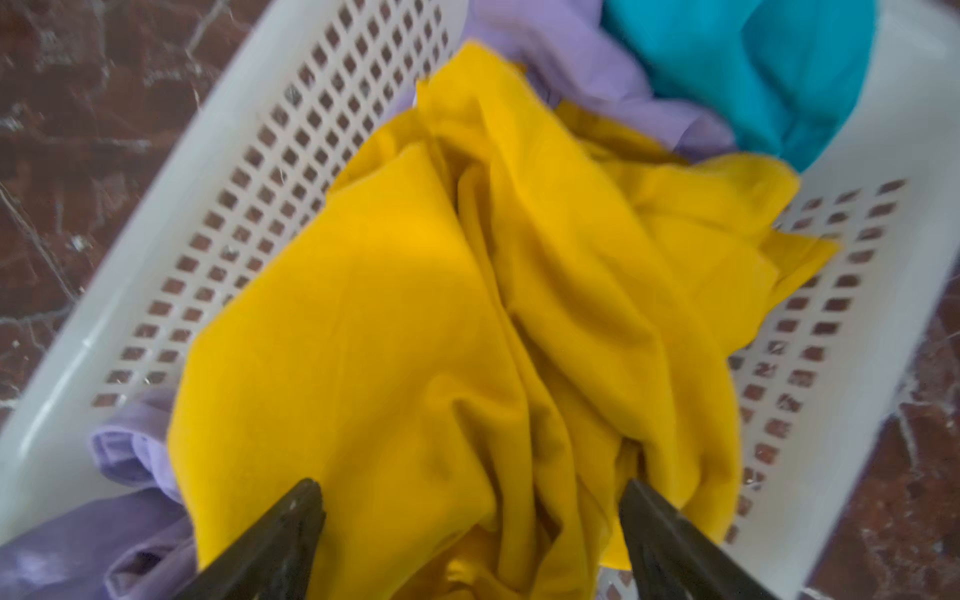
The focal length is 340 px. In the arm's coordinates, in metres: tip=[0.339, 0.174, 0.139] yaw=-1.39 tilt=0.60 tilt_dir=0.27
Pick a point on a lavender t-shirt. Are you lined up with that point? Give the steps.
Lavender t-shirt: pixel (570, 52)
Where the gripper would land if lowered straight down: (463, 495)
Offset right in the image: about 0.045 m
Offset up in the image: about 0.159 m
Image right, in the arm's axes = (cos(yaw), sin(yaw)) = (cos(-1.39), sin(-1.39)) = (0.180, -0.984)
Image up, in the arm's axes = (-sin(yaw), cos(yaw)) = (0.984, 0.180)
Move = offset right * image right + offset up * image up = 0.045 * (0.180, -0.984) + 0.159 * (0.984, 0.180) = (0.165, -0.016) m
New position = tip + move = (0.339, 0.174) + (0.165, -0.016) = (0.504, 0.158) m
Distance to move = sqrt(0.165^2 + (-0.016)^2) = 0.166 m
Lined up (within 0.02 m)? 0.166 >= 0.02, so no
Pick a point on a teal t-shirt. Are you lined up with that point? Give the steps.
Teal t-shirt: pixel (754, 67)
Where the gripper would land if lowered straight down: (463, 495)
Offset right in the image: about 0.116 m
Offset up in the image: about 0.144 m
Image right, in the arm's axes = (cos(yaw), sin(yaw)) = (cos(-1.39), sin(-1.39)) = (0.180, -0.984)
Image up, in the arm's axes = (-sin(yaw), cos(yaw)) = (0.984, 0.180)
Move = offset right * image right + offset up * image up = 0.116 * (0.180, -0.984) + 0.144 * (0.984, 0.180) = (0.163, -0.088) m
New position = tip + move = (0.339, 0.174) + (0.163, -0.088) = (0.502, 0.086) m
Distance to move = sqrt(0.163^2 + (-0.088)^2) = 0.185 m
Lined up (within 0.02 m)? 0.185 >= 0.02, so no
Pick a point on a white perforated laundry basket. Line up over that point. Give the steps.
White perforated laundry basket: pixel (291, 171)
Where the gripper would land if lowered straight down: (463, 495)
Offset right in the image: about -0.087 m
Offset up in the image: about 0.119 m
Image right, in the arm's axes = (cos(yaw), sin(yaw)) = (cos(-1.39), sin(-1.39)) = (0.180, -0.984)
Image up, in the arm's axes = (-sin(yaw), cos(yaw)) = (0.984, 0.180)
Move = offset right * image right + offset up * image up = -0.087 * (0.180, -0.984) + 0.119 * (0.984, 0.180) = (0.101, 0.107) m
New position = tip + move = (0.339, 0.174) + (0.101, 0.107) = (0.440, 0.281) m
Distance to move = sqrt(0.101^2 + 0.107^2) = 0.147 m
Already lined up (within 0.02 m)? 0.147 >= 0.02, so no
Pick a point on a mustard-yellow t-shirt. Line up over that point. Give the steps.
Mustard-yellow t-shirt: pixel (414, 312)
Where the gripper would land if lowered straight down: (463, 495)
Offset right in the image: about -0.017 m
Offset up in the image: about 0.049 m
Image right, in the arm's axes = (cos(yaw), sin(yaw)) = (cos(-1.39), sin(-1.39)) = (0.180, -0.984)
Image up, in the arm's axes = (-sin(yaw), cos(yaw)) = (0.984, 0.180)
Move = offset right * image right + offset up * image up = -0.017 * (0.180, -0.984) + 0.049 * (0.984, 0.180) = (0.045, 0.026) m
New position = tip + move = (0.339, 0.174) + (0.045, 0.026) = (0.384, 0.200) m
Distance to move = sqrt(0.045^2 + 0.026^2) = 0.052 m
Already lined up (within 0.02 m)? 0.052 >= 0.02, so no
